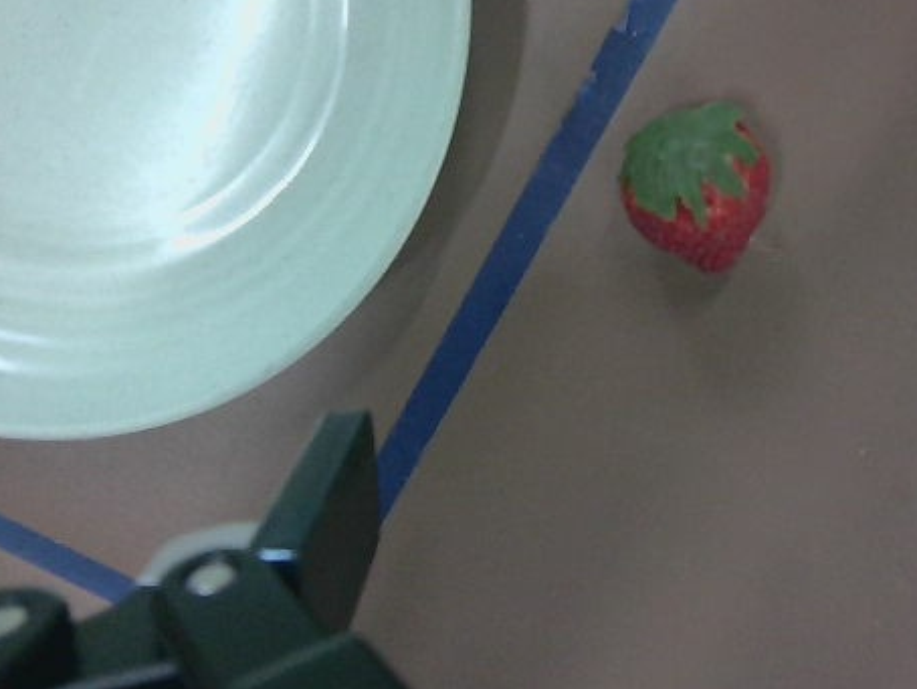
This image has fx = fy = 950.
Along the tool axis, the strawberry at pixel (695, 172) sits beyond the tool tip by 4cm.
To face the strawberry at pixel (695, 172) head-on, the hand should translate 1cm to the right and 4cm up.
